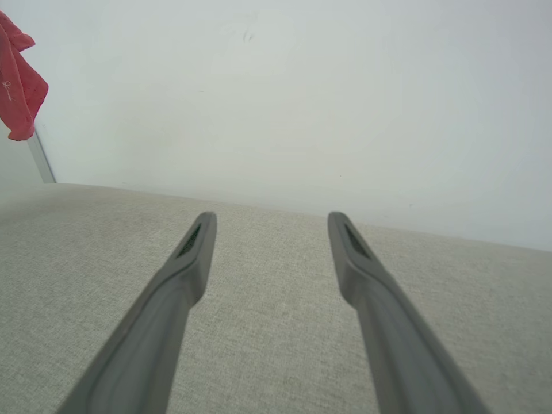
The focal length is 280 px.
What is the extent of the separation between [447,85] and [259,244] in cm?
38.3

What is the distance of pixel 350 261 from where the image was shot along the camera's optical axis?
0.083 m

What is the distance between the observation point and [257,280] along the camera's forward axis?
0.276 meters

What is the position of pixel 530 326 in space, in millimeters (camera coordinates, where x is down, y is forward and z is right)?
(100, 230, 212)

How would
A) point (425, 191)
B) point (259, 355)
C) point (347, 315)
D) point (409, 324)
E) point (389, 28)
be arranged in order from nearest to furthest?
point (409, 324) < point (259, 355) < point (347, 315) < point (389, 28) < point (425, 191)

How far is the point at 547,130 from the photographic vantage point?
0.418 meters

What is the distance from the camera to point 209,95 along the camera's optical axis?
1.840 feet

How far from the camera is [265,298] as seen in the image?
0.255 metres

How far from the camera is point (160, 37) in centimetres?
54.2

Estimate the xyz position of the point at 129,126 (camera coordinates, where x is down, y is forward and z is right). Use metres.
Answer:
(-0.193, 0.655, -0.351)

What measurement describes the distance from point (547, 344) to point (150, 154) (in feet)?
2.392

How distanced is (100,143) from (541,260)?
88.6 centimetres

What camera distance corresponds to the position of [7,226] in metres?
0.380

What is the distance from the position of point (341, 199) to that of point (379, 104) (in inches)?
7.34

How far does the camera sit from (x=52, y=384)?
185mm

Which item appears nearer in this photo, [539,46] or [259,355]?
[259,355]

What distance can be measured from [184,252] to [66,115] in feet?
2.766

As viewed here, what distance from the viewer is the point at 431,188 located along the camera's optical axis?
0.505m

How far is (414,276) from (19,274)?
41.5 cm

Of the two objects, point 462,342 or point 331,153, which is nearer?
point 462,342

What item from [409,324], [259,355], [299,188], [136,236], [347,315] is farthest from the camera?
[299,188]

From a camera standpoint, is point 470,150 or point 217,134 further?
point 217,134

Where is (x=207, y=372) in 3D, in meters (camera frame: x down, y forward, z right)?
(0.116, 0.194, -0.048)
